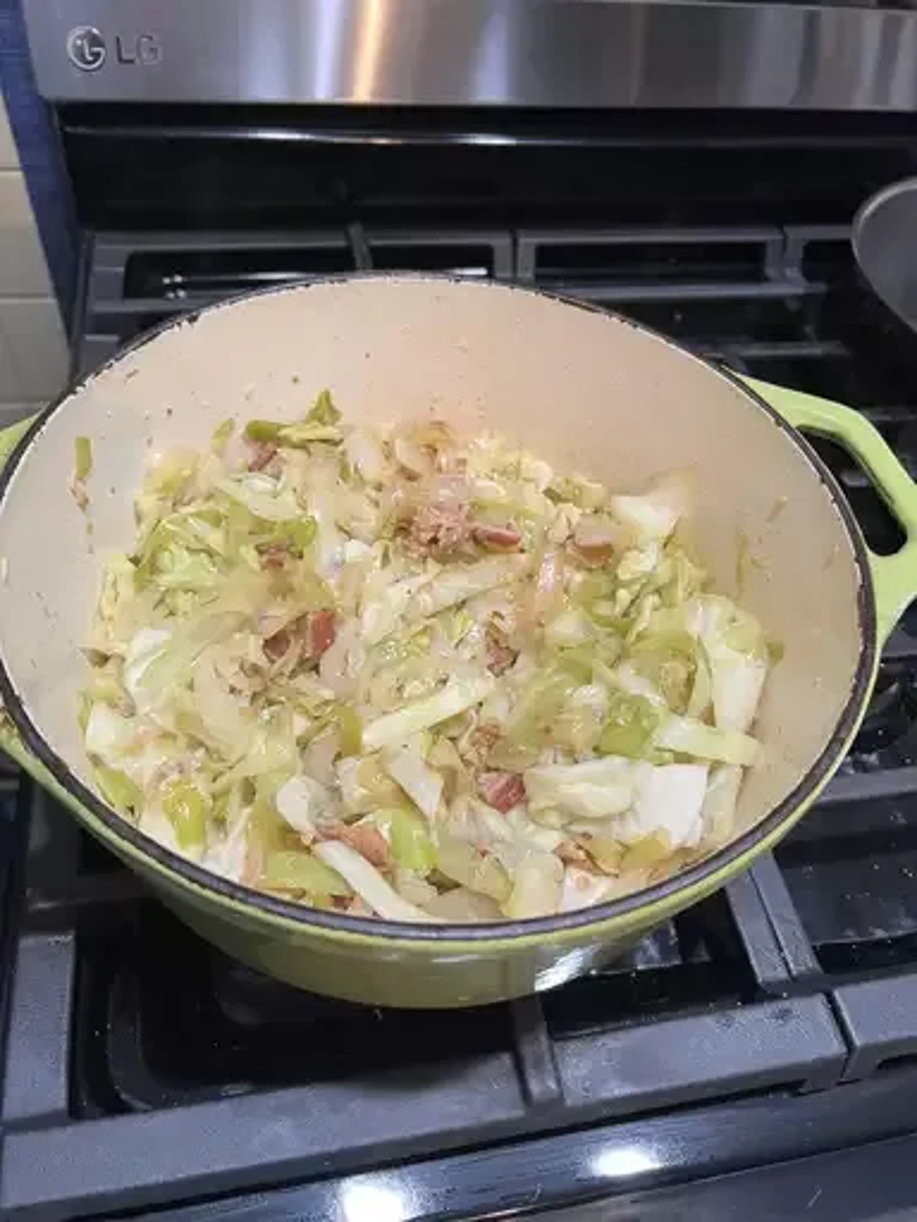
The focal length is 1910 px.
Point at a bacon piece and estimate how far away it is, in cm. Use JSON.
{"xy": [304, 636], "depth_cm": 63.8}
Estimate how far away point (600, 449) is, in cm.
69.5
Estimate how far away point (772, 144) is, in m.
0.80
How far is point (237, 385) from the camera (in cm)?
67.6
